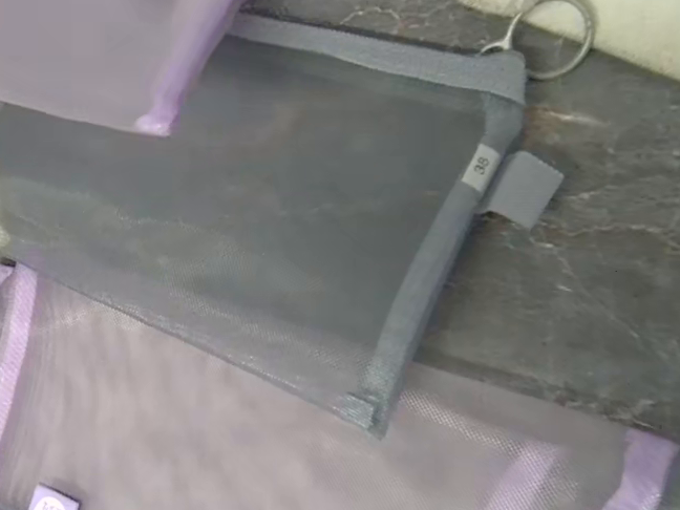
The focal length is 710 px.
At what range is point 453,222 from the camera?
0.257 metres

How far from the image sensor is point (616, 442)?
227 mm

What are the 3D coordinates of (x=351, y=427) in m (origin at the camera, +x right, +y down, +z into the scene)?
(0.002, 0.055, 0.250)

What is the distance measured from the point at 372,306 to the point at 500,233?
0.144ft

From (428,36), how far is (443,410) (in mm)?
120

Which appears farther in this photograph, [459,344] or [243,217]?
[243,217]

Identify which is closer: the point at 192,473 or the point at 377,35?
the point at 192,473

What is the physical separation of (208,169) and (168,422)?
0.093 m

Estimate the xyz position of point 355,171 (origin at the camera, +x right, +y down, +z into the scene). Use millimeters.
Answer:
(2, -27, 269)

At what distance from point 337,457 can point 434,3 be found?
14.9 centimetres

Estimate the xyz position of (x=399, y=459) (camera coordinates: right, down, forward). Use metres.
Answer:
(0.017, 0.063, 0.246)

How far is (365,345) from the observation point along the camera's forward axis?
0.835 feet

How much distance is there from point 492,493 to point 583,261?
0.234ft

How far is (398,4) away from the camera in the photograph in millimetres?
279

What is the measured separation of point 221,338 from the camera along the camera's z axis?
26.5 cm

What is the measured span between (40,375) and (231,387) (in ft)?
0.270

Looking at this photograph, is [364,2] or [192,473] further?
[364,2]

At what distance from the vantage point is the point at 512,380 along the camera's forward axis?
0.246 meters

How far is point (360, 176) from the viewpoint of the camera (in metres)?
0.268

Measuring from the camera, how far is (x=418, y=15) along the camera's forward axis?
277mm

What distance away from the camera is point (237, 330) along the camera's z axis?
10.41 inches
